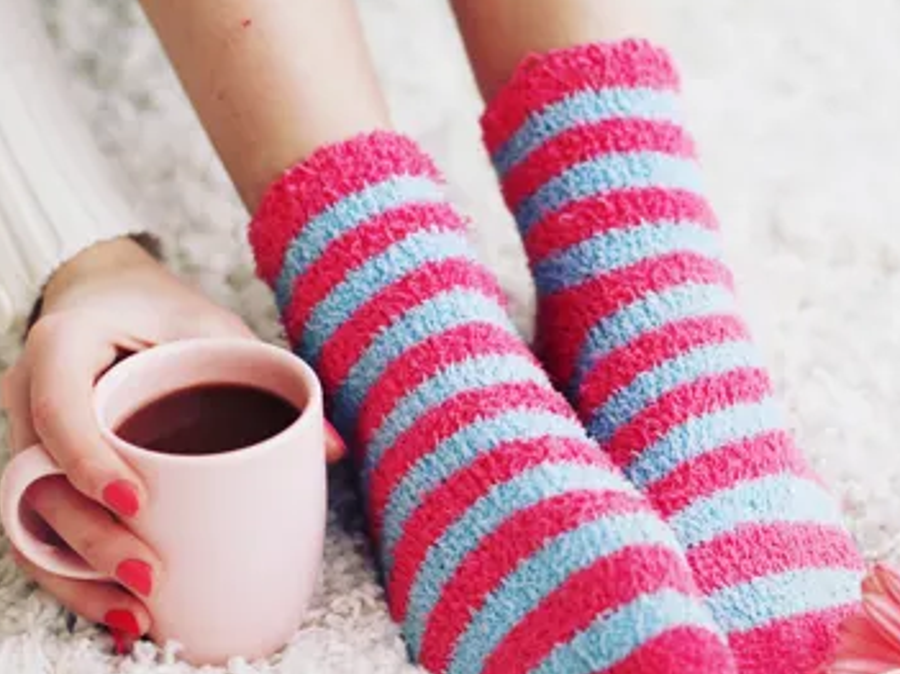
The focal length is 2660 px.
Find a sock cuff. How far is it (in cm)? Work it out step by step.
Location: (575, 78)
Edge pixels: (480, 119), (667, 52)
Span in the image = sqrt((667 - 480)^2 + (119 - 52)^2) = 199 px
True span: about 6.7 cm
Distance = focal length * true span / span in the image = 2660 * 6.7 / 199 = 89.6 cm
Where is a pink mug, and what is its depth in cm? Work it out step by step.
Location: (206, 503)
Edge pixels: (162, 347), (252, 657)
Span in the image = sqrt((252 - 162)^2 + (657 - 347)^2) = 323 px
True span: about 9.8 cm
Distance = focal length * true span / span in the image = 2660 * 9.8 / 323 = 80.7 cm
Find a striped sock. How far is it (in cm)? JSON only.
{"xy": [670, 365], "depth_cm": 87.0}
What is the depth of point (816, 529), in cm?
84.8
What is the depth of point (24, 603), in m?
0.85
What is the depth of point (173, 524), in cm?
78.9
